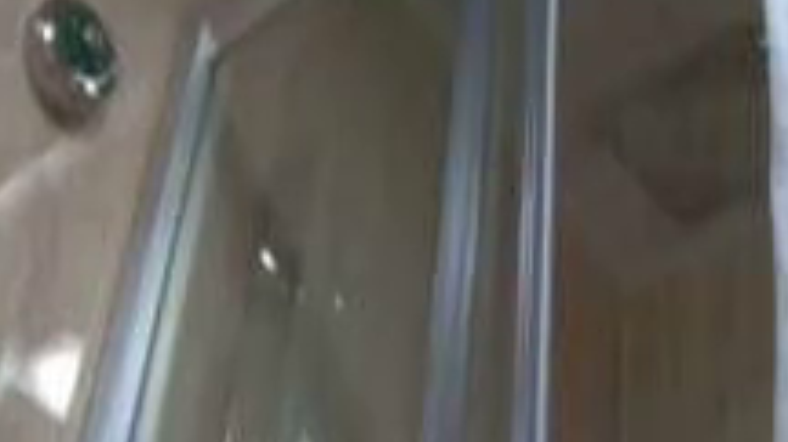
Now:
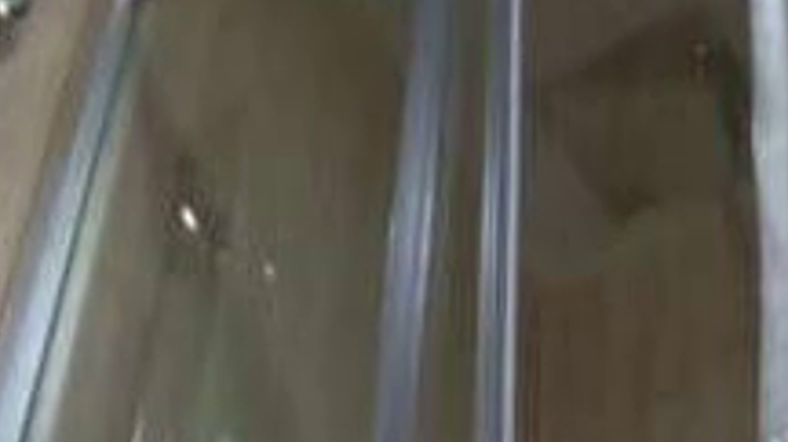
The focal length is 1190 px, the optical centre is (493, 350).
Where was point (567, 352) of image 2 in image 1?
[644, 349]
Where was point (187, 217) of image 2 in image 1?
[266, 258]
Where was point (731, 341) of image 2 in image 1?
out of view
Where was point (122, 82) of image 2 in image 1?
[202, 143]
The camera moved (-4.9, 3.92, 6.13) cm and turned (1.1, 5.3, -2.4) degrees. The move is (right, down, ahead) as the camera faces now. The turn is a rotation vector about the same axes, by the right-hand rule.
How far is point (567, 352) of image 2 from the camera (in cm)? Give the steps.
Match in image 1: (644, 349)
Lens distortion: small
With the camera's turn undone = (644, 349) rotated by (-1.1, -5.3, 2.4) degrees = (533, 376)
Shift in x = 533 - 567 = -34 px
Pixels from centre = 533 - 493 = 40 px
Depth = (focal length * move right - pixels from centre * move ahead) / shift = (1190 * (-4.9) - 40 * 6.13) / (-34) = (-5831 - 245.2) / (-34) = -6076.2 / (-34) = 178.7 cm
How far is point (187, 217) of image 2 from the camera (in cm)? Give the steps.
Match in image 1: (266, 258)
Lens distortion: small, but non-square pixels can throw off triangulation
Depth by eye ~ 108.0 cm
